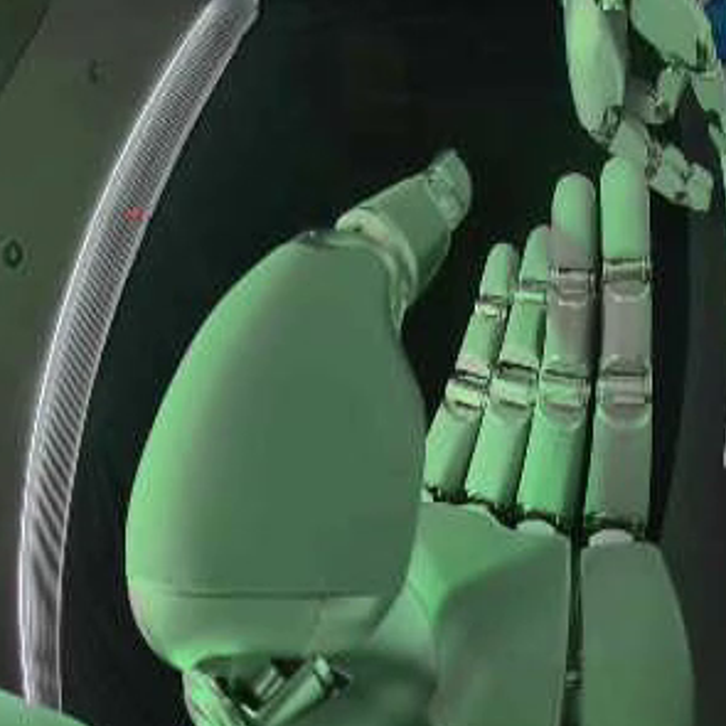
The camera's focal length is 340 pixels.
Between point (153,158) and point (136,131), what's the distance?
a) 0.5 feet
b) 1.1 feet
c) 0.3 feet
d) 2.2 feet
a) 0.5 feet

Does point (153,158) lie beyond 7 feet of the camera?
a) No
b) Yes
a) No

What's the distance to point (136,131) from the camera position?
a) 1.2 feet
b) 1.9 feet
c) 4.3 feet
d) 2.9 feet
c) 4.3 feet

Find the distance between point (151,143) and the camera.
a) 2.7 feet
b) 4.4 feet
b) 4.4 feet

